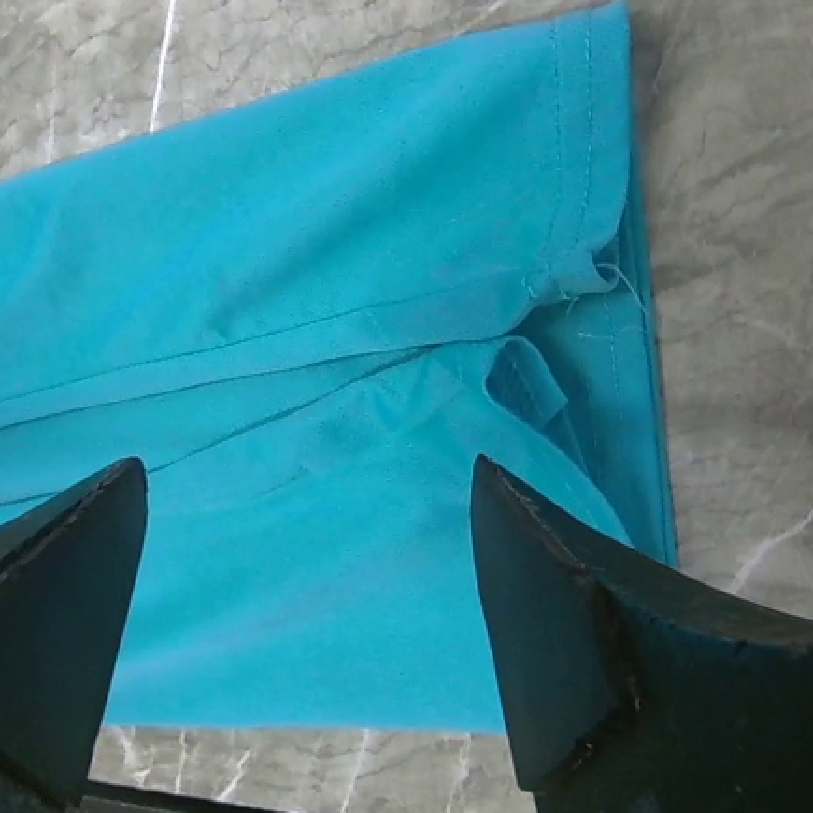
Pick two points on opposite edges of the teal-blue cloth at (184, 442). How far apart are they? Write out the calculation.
True size ≈ 22.0 cm
Edge pixels: (157, 132), (209, 724)
Size in the image = sqrt((209 - 157)^2 + (724 - 132)^2) = 594 px
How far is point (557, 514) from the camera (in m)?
0.110
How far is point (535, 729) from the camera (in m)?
0.099
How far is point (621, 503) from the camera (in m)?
0.216
